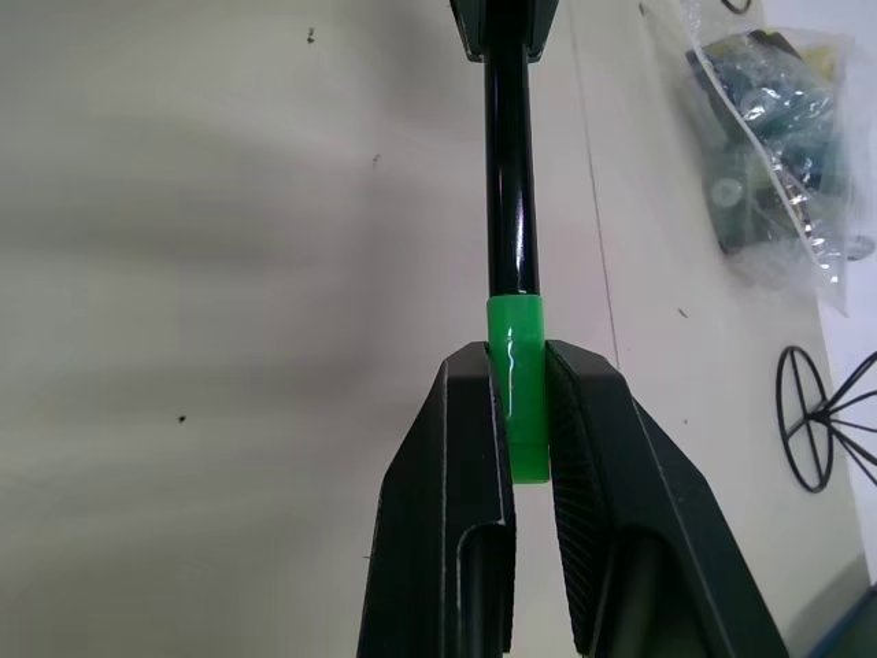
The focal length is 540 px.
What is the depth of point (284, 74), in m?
0.198
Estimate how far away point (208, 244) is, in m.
0.167
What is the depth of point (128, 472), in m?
0.142
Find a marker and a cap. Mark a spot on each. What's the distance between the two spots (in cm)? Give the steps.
Marker: at (510, 178), depth ≈ 11.1 cm
Cap: at (518, 399), depth ≈ 9.3 cm
Difference across the image ≈ 4.3 cm
Depth difference = 11.1 - 9.3 = 1.8 cm
Total distance = √(difference across the image² + depth difference²) = √(4.3² + 1.8²) = 4.7 cm
